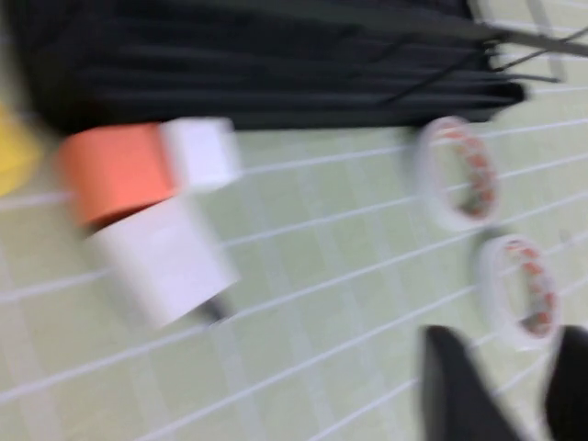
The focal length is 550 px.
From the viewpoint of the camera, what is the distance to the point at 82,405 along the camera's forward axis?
243mm

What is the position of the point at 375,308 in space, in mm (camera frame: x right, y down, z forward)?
(56, 52, 365)

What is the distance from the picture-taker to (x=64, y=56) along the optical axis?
0.791 ft

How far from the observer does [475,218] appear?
436 mm

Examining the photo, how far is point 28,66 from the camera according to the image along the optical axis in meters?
0.250

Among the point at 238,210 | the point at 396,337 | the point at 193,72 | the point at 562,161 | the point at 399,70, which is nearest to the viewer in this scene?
the point at 193,72

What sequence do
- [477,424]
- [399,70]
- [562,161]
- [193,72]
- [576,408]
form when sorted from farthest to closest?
[562,161] → [399,70] → [193,72] → [576,408] → [477,424]

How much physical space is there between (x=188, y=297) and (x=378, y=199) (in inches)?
7.32

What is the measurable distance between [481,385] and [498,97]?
43.4 centimetres

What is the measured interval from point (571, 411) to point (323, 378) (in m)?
0.226

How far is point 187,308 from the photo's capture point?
10.01 inches

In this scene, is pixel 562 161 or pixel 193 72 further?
pixel 562 161

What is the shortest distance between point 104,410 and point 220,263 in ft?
0.274

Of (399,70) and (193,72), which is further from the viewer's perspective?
(399,70)

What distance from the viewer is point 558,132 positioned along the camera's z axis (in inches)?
23.62

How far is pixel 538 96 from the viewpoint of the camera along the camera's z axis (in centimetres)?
59.7

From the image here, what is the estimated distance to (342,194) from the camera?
0.375 m

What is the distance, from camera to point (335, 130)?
0.388 metres

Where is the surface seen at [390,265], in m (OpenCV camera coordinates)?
(0.069, 0.026, 0.384)

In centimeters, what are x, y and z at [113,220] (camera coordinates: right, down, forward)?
(-8.0, -0.4, 25.2)

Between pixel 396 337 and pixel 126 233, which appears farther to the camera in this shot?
pixel 396 337

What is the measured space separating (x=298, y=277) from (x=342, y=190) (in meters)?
0.077

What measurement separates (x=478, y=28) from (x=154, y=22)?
16.7 centimetres
